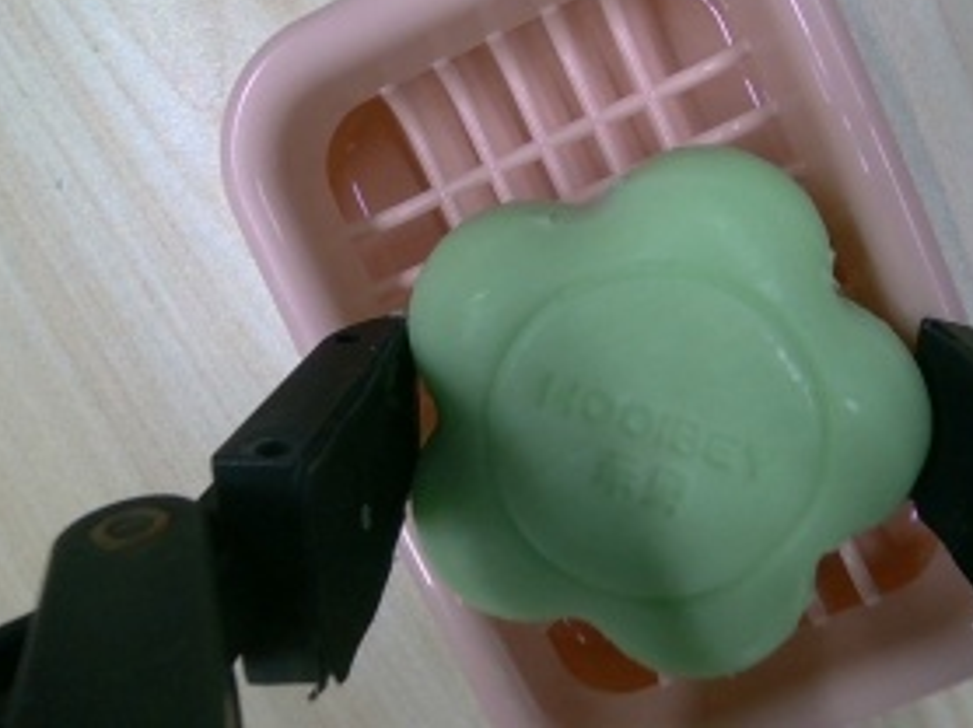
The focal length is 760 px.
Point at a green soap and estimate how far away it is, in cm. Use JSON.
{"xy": [670, 414], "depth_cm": 7.1}
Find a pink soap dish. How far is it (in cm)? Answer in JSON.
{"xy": [306, 99], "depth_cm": 10.4}
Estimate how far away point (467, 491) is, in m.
0.077
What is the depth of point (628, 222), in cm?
7.4
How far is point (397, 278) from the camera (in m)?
0.118
